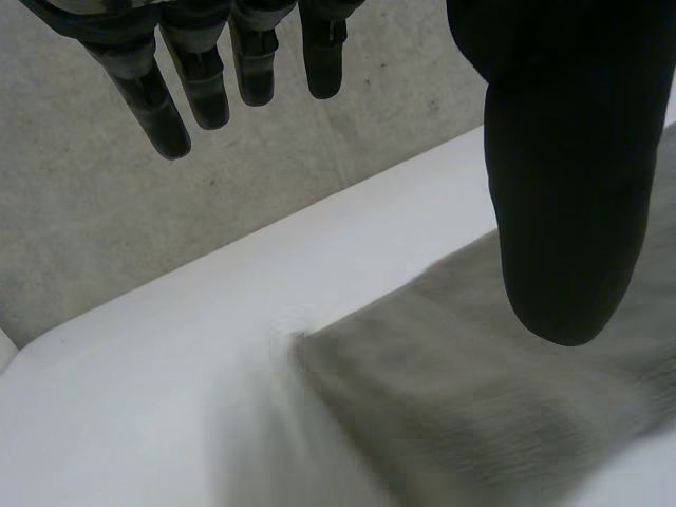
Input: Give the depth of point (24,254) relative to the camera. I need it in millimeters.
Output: Approx. 580 millimeters.
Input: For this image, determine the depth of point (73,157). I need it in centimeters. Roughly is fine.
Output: Approx. 57 centimeters.
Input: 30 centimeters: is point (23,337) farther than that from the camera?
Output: Yep.
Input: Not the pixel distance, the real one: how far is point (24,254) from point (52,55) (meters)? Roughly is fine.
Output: Approx. 0.27 meters.
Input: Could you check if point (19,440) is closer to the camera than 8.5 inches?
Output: Nope.
